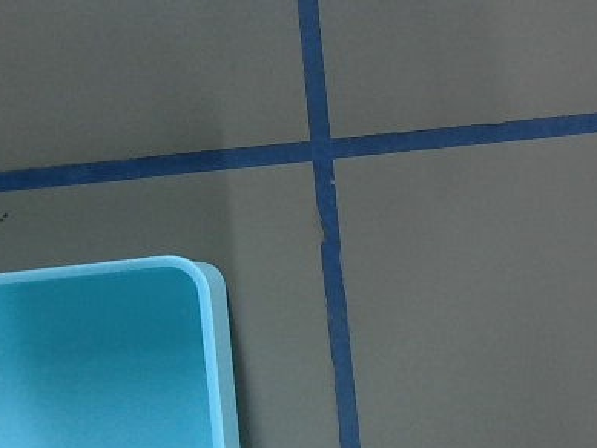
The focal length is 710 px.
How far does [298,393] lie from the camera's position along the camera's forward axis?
359 mm

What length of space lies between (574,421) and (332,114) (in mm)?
199

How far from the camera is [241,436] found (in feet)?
1.18

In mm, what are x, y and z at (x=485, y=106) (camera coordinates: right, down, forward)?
(94, -59, 352)

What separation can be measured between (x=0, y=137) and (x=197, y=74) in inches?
4.00

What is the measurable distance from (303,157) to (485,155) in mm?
92

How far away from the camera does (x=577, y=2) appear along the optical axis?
348 mm

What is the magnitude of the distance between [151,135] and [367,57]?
0.376ft

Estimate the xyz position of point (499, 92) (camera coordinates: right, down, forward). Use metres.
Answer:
(0.101, -0.066, 0.351)

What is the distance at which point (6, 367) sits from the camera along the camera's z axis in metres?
0.36

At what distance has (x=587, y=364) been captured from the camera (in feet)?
1.16

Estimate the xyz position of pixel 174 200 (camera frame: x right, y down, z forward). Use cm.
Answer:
(-6.2, -1.2, 35.9)

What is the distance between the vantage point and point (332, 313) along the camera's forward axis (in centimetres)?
35.7

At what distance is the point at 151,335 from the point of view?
1.177 feet

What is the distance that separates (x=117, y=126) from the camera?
35.9cm

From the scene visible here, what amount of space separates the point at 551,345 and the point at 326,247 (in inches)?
4.93

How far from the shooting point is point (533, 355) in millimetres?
354

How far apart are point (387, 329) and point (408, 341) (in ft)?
0.04
